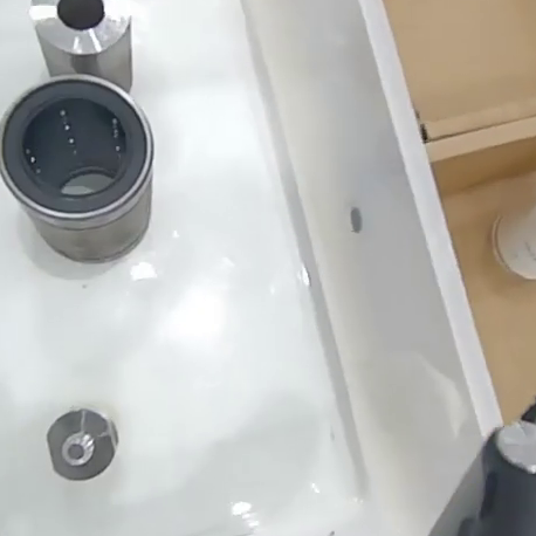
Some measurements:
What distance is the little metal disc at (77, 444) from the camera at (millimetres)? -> 193 mm
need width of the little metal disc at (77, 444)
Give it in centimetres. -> 2.3 cm
